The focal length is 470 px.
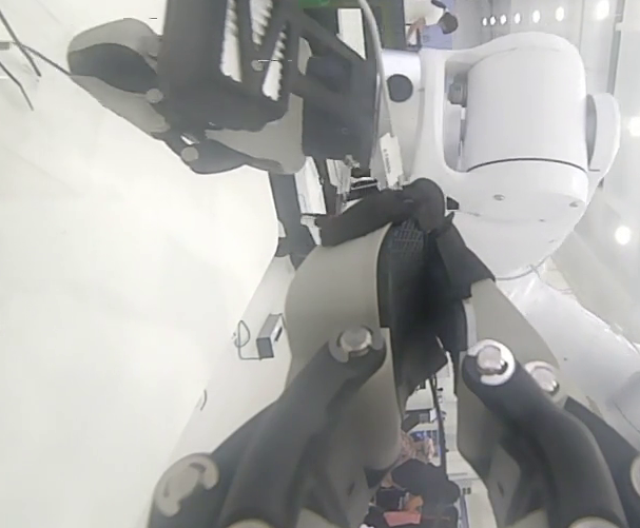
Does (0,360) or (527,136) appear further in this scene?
(0,360)

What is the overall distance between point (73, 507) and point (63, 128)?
25.5 cm

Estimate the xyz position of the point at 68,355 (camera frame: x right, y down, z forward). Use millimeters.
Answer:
(-157, 59, 370)

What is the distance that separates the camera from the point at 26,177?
346mm

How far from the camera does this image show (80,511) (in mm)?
373

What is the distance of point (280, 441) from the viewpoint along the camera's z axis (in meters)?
0.08

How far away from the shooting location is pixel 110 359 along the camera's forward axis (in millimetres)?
411

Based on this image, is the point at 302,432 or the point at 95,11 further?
the point at 95,11

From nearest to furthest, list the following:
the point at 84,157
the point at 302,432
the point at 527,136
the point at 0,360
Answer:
1. the point at 302,432
2. the point at 527,136
3. the point at 0,360
4. the point at 84,157

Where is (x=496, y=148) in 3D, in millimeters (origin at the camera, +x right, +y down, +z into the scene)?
(100, -66, 245)

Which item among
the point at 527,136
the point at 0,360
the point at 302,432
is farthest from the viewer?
the point at 0,360

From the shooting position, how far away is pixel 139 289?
0.45 m

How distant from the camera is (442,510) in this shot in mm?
3763

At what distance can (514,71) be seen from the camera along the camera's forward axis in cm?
24.4

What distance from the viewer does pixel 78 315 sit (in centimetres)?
38.1

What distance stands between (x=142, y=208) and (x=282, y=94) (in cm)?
31.4

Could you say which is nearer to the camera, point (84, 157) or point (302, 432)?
point (302, 432)

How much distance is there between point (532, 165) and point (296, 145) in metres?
0.13

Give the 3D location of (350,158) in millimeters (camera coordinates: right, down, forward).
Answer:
(21, -60, 266)

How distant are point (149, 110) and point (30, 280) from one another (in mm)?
143

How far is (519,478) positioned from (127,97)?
265 mm

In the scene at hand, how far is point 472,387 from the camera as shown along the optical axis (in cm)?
8.5

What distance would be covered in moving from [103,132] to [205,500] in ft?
1.29
